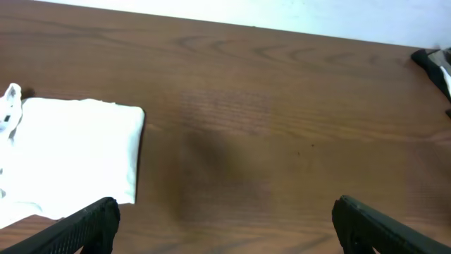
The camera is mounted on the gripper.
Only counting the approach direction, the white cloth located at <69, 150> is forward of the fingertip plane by 8 in.
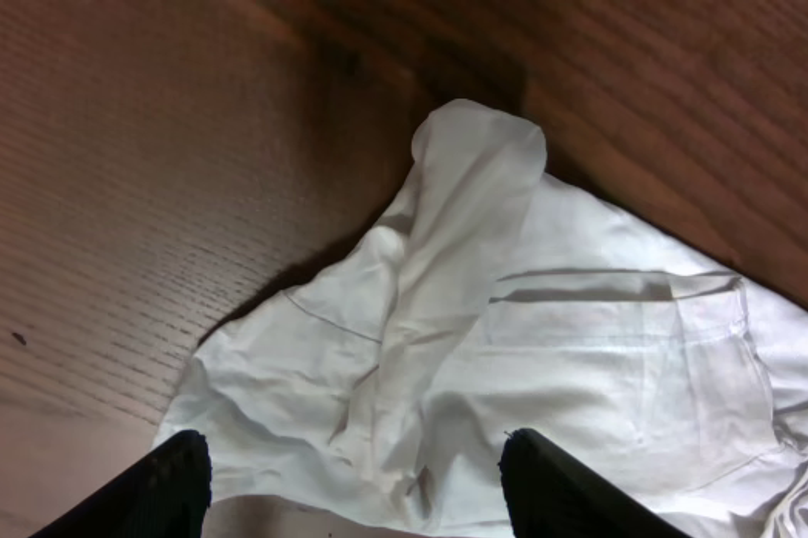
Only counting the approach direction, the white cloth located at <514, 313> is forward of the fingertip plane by 4 in.
